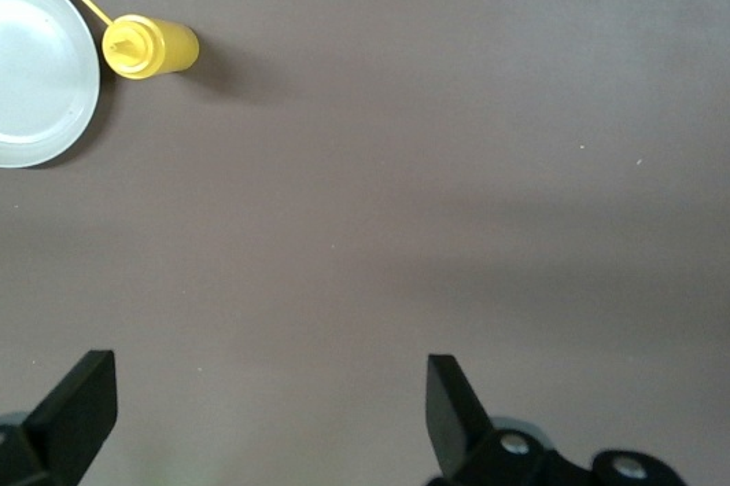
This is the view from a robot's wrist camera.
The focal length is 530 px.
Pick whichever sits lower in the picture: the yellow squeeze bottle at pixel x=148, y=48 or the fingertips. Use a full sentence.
The fingertips are lower in the picture.
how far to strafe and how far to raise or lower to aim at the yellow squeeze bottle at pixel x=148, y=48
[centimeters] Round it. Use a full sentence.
Pointing the fingers straight at the yellow squeeze bottle at pixel x=148, y=48 calls for a shift of 11 centimeters left and 12 centimeters up.
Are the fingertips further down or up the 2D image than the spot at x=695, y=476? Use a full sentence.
The fingertips are further up in the 2D image.
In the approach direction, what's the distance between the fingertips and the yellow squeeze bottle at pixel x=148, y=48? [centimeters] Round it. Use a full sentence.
The axial distance from the jaws to the yellow squeeze bottle at pixel x=148, y=48 is 25 centimeters.
